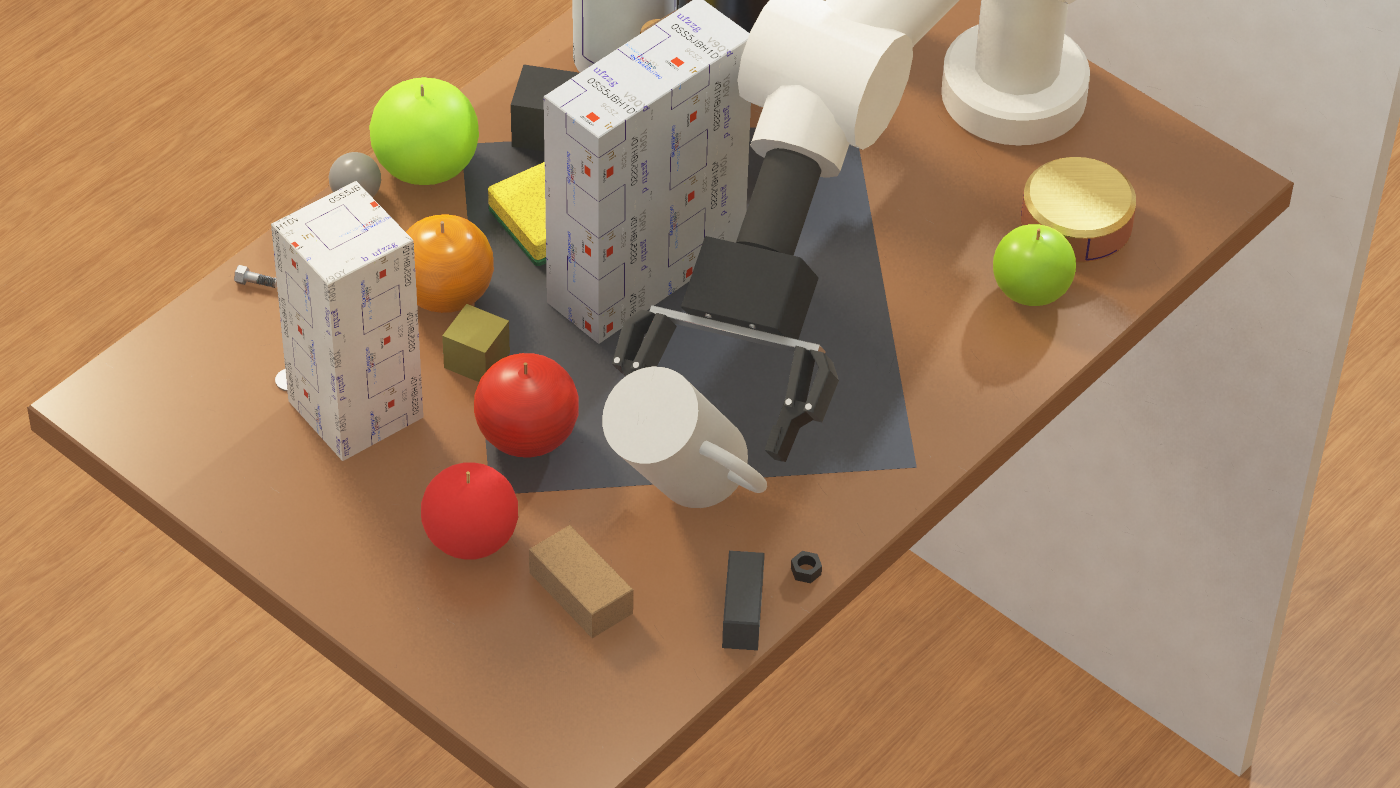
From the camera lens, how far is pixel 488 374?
262.1cm

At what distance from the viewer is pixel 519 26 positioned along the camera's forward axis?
4254 mm

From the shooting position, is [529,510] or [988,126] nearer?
[529,510]

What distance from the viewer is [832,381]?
253.9 centimetres

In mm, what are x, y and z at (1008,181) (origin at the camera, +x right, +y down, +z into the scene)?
(237, -164, 2840)

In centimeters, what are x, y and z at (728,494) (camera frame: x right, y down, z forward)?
(2.0, 7.1, 259.6)

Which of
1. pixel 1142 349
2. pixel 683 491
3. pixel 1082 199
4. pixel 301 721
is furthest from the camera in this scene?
pixel 301 721

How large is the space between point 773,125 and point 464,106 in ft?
1.03

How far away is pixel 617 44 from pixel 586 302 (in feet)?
0.83

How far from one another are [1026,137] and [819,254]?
0.20 m

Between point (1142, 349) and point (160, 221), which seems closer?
point (1142, 349)

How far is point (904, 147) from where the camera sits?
2.86 meters

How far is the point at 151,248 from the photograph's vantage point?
158.00 inches

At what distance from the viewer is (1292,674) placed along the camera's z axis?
366.4cm

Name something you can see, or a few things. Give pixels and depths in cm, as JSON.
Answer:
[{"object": "block", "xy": [743, 600], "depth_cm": 252.8}, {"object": "ball", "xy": [355, 171], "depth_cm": 278.1}]

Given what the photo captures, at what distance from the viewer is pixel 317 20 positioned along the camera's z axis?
425.4 cm

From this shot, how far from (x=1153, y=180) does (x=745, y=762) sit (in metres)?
0.95

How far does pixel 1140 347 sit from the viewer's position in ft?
10.82
